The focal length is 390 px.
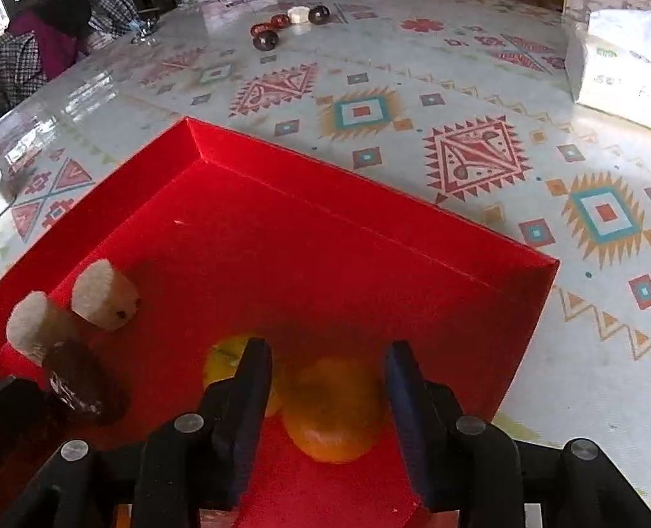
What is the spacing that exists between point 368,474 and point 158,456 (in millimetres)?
88

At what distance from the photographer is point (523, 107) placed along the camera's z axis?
0.26 meters

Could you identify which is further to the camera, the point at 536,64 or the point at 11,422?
the point at 536,64

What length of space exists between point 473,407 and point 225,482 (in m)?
0.10

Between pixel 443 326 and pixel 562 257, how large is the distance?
0.08 metres

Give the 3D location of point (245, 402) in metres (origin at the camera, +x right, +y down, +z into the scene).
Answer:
(-0.019, 0.034, 0.089)

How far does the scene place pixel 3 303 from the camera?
0.568 ft

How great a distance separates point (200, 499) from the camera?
2.58 inches

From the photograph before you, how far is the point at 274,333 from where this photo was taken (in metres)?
0.17

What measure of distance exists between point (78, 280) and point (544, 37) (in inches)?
20.17

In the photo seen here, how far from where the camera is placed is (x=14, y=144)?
371mm

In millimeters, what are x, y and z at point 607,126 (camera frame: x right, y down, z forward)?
(227, -108, 238)

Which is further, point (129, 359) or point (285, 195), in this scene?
point (285, 195)

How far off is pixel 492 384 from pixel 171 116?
325 mm

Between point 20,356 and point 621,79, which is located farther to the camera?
point 621,79

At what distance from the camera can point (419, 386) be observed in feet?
0.32

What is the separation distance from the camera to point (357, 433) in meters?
0.12

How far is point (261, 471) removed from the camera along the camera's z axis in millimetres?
134

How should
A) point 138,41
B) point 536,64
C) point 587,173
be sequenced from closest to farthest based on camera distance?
point 587,173, point 536,64, point 138,41

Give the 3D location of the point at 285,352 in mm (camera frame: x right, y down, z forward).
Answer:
(-17, 38, 164)

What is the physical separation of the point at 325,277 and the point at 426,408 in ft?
0.34

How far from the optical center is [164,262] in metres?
0.20

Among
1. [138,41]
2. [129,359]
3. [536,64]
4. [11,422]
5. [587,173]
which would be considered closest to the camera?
[11,422]
